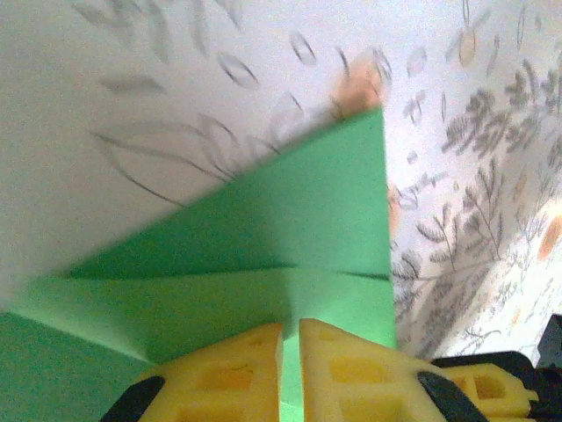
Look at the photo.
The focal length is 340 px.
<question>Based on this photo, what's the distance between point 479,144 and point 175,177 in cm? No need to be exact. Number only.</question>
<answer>12</answer>
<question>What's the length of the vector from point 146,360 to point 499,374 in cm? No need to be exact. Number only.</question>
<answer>13</answer>
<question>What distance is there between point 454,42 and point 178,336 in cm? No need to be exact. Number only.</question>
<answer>11</answer>
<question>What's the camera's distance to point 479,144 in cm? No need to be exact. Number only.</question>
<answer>13</answer>
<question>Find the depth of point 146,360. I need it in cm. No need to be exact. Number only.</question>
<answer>7</answer>
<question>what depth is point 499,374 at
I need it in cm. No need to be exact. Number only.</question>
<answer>13</answer>
